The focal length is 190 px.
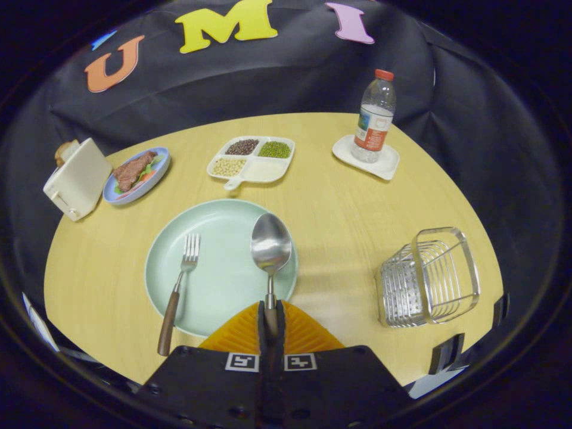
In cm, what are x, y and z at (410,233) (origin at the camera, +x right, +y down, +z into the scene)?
(20.3, 3.3, 26.2)

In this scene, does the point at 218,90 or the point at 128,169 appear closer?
the point at 128,169

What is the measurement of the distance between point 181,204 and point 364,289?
13.35 inches

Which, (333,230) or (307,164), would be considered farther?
(307,164)

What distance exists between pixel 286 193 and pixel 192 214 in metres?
0.159

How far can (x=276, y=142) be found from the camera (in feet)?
1.371

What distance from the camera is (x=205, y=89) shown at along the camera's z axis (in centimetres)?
50.7

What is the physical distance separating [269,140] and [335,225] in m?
0.290

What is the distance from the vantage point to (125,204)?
1.069ft

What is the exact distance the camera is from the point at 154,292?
187 mm

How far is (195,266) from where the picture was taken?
23.2 cm

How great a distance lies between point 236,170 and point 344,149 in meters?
0.244

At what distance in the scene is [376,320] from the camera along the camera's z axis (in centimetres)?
18.1

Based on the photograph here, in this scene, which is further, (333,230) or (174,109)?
(174,109)

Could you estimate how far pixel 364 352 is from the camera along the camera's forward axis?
58 millimetres

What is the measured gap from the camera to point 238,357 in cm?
5.8

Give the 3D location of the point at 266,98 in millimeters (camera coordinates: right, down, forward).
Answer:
(-70, -507, 599)

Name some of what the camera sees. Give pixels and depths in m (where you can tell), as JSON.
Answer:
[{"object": "metal spoon", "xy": [271, 245]}, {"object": "white divided dish", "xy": [253, 159], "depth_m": 0.373}, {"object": "water bottle", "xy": [374, 115]}, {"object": "white toaster", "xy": [77, 178]}, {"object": "pale green plate", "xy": [215, 236], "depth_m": 0.264}, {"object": "wire cutlery holder", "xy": [429, 277]}]
